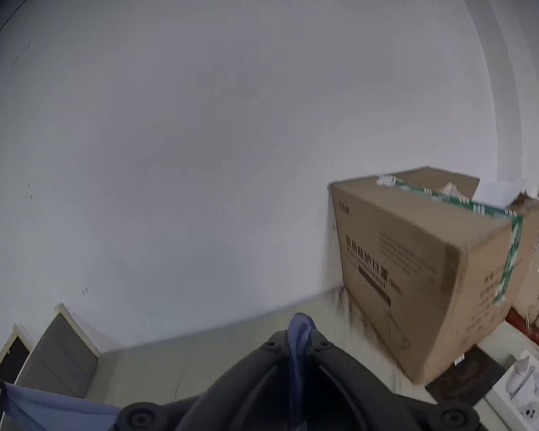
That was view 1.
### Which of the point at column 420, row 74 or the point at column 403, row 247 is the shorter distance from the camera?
the point at column 403, row 247

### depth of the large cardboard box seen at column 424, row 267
359 mm

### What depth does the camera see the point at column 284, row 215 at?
839 mm

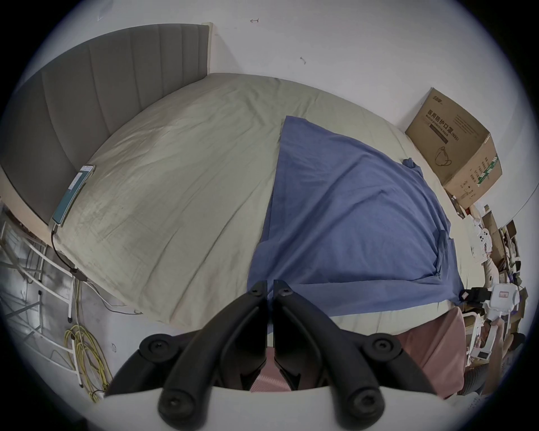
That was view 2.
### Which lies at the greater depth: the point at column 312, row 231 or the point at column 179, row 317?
the point at column 312, row 231

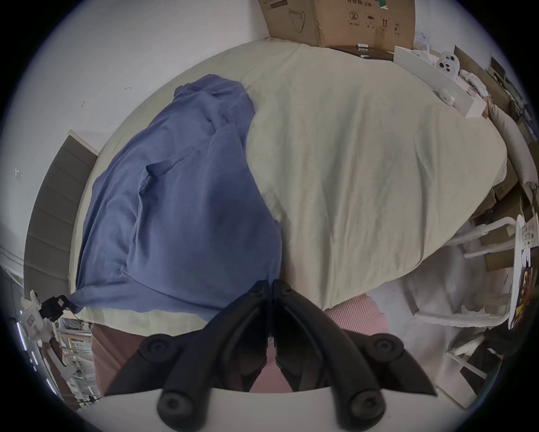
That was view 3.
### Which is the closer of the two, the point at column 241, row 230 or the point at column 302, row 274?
the point at column 302, row 274

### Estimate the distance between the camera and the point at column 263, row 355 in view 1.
75 mm

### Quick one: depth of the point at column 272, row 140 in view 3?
178 mm

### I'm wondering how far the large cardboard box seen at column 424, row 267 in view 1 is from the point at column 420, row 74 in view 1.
907 mm

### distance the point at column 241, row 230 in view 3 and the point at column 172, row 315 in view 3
133 mm

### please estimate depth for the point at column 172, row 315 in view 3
139 mm

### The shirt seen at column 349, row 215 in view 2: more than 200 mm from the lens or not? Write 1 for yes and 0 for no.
1

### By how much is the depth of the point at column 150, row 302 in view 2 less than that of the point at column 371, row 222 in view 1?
431 mm

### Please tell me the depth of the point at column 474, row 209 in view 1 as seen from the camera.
350 mm

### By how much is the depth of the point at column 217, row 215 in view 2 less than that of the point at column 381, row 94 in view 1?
509 mm

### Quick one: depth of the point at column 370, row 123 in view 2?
599 mm

